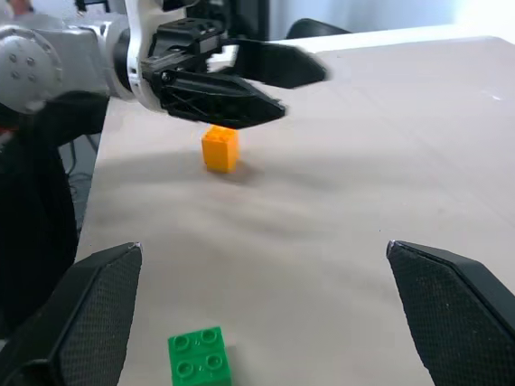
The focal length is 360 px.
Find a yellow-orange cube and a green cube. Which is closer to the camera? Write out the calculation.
Yellow-orange cube: pixel (220, 149), depth ≈ 36.4 cm
Green cube: pixel (201, 369), depth ≈ 18.4 cm
Compare the depths: 18.4 < 36.4
Closer to the camera: green cube
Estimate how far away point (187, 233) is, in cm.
31.3
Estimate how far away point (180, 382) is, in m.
0.18
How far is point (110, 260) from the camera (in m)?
0.08
